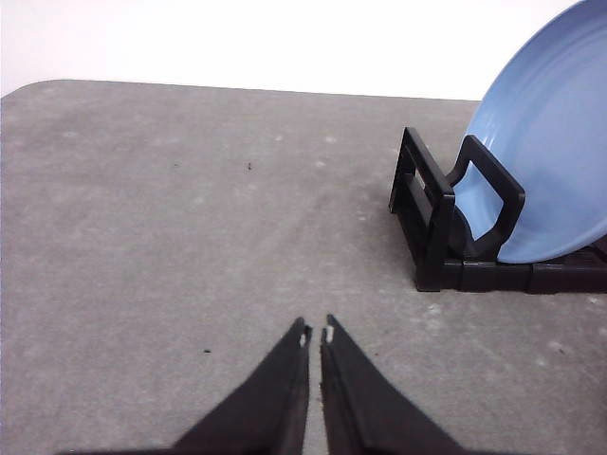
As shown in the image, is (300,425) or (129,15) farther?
(129,15)

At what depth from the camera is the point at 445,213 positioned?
0.916ft

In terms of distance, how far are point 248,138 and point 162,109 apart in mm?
156

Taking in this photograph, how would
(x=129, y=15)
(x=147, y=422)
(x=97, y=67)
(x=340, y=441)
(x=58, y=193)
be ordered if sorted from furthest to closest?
(x=97, y=67), (x=129, y=15), (x=58, y=193), (x=147, y=422), (x=340, y=441)

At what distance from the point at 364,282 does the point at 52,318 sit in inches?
8.10

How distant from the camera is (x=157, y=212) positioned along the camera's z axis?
377mm

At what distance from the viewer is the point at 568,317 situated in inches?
11.79

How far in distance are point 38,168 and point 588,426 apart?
49.6 cm

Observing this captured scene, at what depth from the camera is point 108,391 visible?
22.9 centimetres

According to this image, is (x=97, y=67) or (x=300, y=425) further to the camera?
(x=97, y=67)

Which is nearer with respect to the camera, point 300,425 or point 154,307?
point 300,425

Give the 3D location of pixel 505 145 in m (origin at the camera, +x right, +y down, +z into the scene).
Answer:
(0.168, -0.072, 0.383)

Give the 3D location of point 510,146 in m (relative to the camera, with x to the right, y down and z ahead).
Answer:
(0.170, -0.070, 0.378)

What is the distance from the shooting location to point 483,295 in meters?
0.314

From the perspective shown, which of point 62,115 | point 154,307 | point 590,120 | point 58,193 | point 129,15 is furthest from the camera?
point 129,15

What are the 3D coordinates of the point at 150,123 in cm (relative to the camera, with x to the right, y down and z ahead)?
(-21.1, -13.2, 55.1)

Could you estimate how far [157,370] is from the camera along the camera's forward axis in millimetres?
242

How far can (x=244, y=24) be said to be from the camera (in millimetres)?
656

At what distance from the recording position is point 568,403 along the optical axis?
24.1 cm

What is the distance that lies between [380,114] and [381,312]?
0.421m

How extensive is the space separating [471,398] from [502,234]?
11.7cm

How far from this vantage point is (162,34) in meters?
0.663

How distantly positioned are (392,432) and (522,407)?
20.3cm
